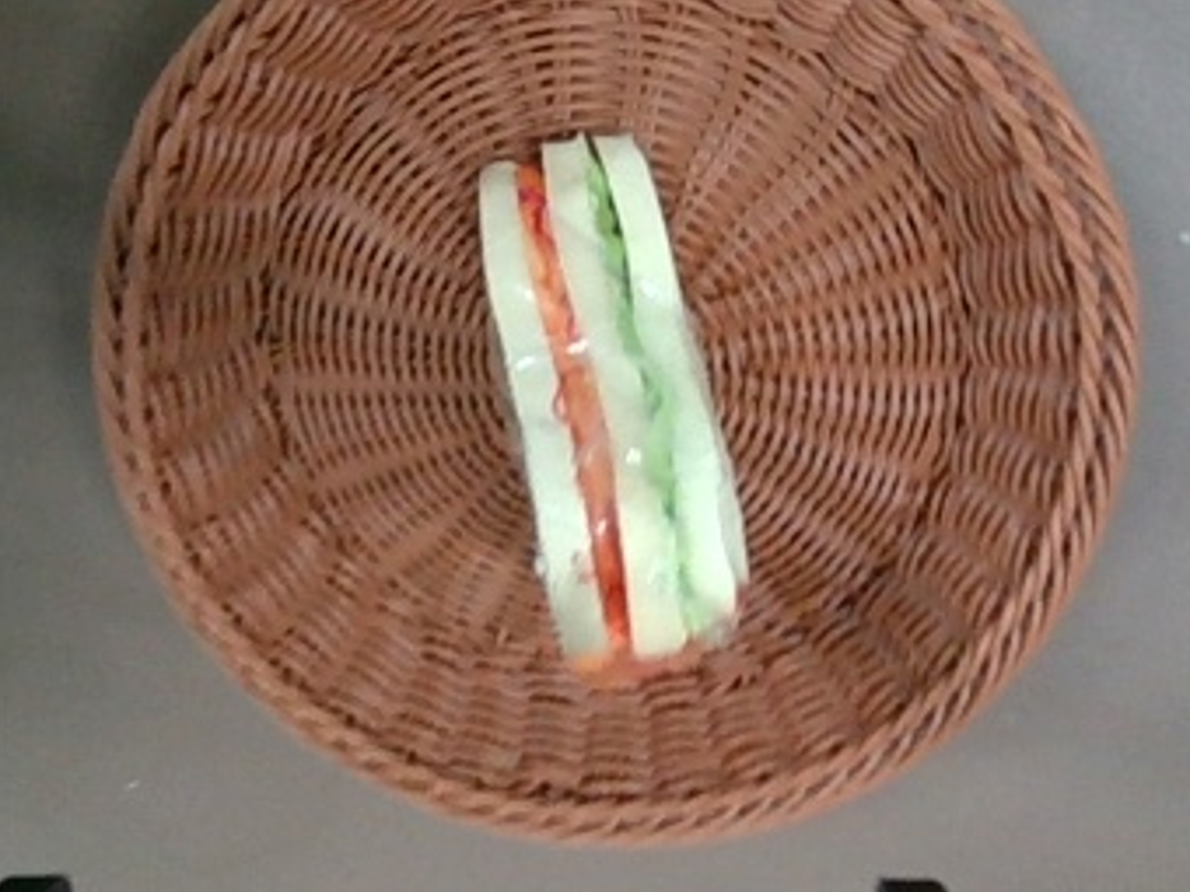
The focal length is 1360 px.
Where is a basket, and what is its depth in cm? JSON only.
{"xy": [299, 64], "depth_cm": 38.1}
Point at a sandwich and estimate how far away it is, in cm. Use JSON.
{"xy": [607, 411], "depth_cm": 34.5}
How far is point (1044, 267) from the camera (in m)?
0.37
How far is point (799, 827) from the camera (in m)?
0.48
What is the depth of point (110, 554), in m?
0.47
